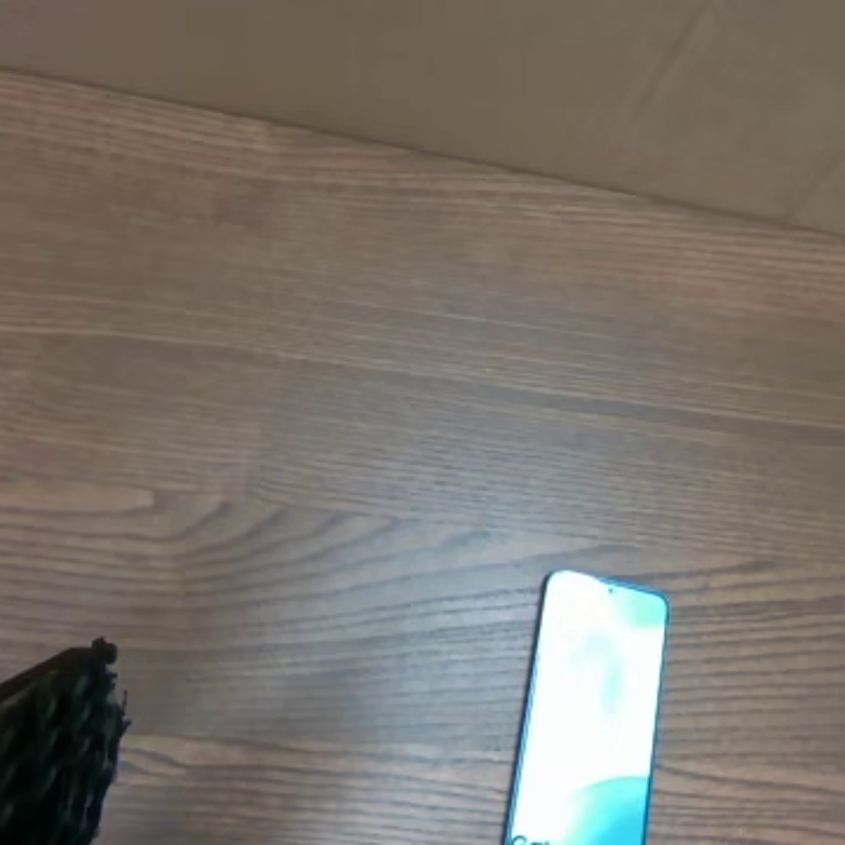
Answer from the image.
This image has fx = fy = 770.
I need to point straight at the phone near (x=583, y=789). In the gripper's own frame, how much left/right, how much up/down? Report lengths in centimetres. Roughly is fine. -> The gripper should go 5 centimetres right and 28 centimetres down.
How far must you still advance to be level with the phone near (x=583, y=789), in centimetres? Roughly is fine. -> It's 21 centimetres.
